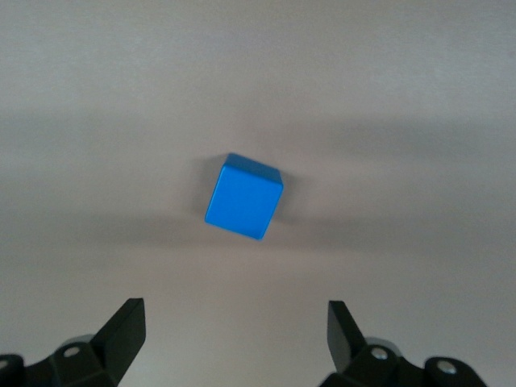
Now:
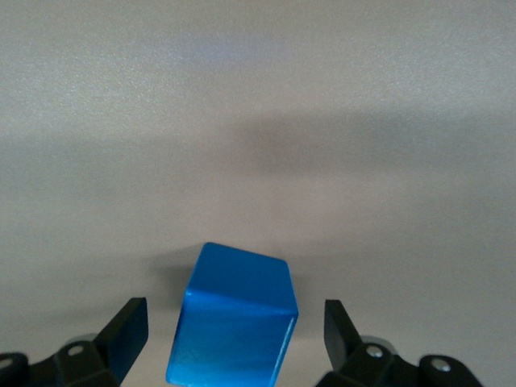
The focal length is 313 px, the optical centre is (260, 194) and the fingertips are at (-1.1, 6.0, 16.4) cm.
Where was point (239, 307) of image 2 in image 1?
[250, 177]
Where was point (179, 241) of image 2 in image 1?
[212, 150]
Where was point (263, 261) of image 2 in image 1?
[265, 167]
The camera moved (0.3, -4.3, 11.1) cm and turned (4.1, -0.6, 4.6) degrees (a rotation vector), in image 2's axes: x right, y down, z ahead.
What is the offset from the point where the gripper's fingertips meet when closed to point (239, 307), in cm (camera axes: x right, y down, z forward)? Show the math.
In image 1: (250, 177)
Lens distortion: small
Corrected for the turn = (250, 177) rotated by (-4.1, 0.6, -4.6) degrees = (253, 200)
Disparity in y = 200 - 307 = -107 px
Pixels from centre = 200 - 194 = 6 px
Depth = (focal length × move down - pixels from centre × move ahead) / disparity = (313 × (-4.3) - 6 × 11.1) / (-107) = (-1345.9 - 66.6) / (-107) = -1412.5 / (-107) = 13.2 cm
Right of the camera = (x - centre x) × depth / focal length = (239 - 260) × 13.2 / 313 = -0.9 cm
Down from the camera = (y - centre y) × depth / focal length = (307 - 194) × 13.2 / 313 = 4.8 cm
From the fingertips = (right, down, depth) - fingertips = (-0.9, 4.8, 13.2) - (-1.1, 6.0, 16.4) = (0.2, -1.2, -3.2) cm
Is that point where the fingertips would close? maybe
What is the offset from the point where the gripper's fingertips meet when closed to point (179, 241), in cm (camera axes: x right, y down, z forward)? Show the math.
In image 1: (212, 150)
Lens distortion: small
Corrected for the turn = (212, 150) rotated by (-4.1, 0.6, -4.6) degrees = (213, 176)
Disparity in y = 176 - 241 = -65 px
Pixels from centre = 176 - 194 = -18 px
Depth = (focal length × move down - pixels from centre × move ahead) / disparity = (313 × (-4.3) - (-18) × 11.1) / (-65) = (-1345.9 - (-199.8)) / (-65) = -1146.1 / (-65) = 17.6 cm
Right of the camera = (x - centre x) × depth / focal length = (179 - 260) × 17.6 / 313 = -4.6 cm
Down from the camera = (y - centre y) × depth / focal length = (241 - 194) × 17.6 / 313 = 2.6 cm
From the fingertips = (right, down, depth) - fingertips = (-4.6, 2.6, 17.6) - (-1.1, 6.0, 16.4) = (-3.5, -3.4, 1.2) cm
Is that point where the fingertips would close? no
